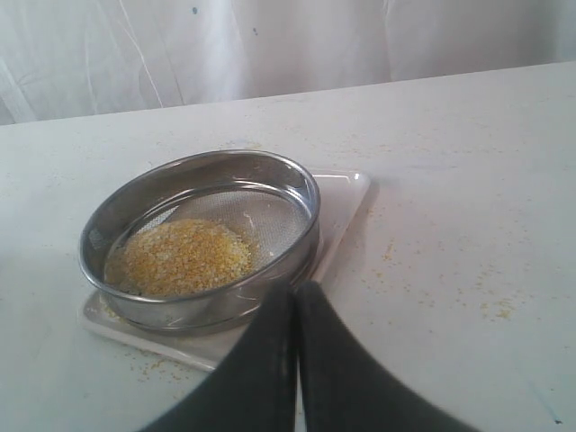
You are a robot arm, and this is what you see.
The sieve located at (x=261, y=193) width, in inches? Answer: 7.9 inches
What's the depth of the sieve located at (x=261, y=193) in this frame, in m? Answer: 0.469 meters
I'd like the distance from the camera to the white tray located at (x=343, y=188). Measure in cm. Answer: 46.5 centimeters
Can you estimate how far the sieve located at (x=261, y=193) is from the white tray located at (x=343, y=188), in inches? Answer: 3.4 inches
